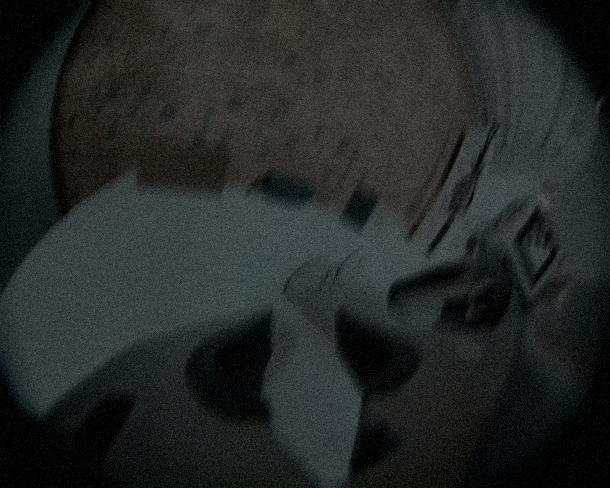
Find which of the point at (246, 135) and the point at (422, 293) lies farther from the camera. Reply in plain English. That's the point at (246, 135).
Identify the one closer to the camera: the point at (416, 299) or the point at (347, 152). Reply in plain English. the point at (416, 299)
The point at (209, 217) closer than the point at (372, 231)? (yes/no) yes
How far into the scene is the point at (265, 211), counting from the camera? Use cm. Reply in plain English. I'd estimate 31.9cm.
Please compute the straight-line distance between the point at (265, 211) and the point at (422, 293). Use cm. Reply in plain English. Roughly 31.4cm.
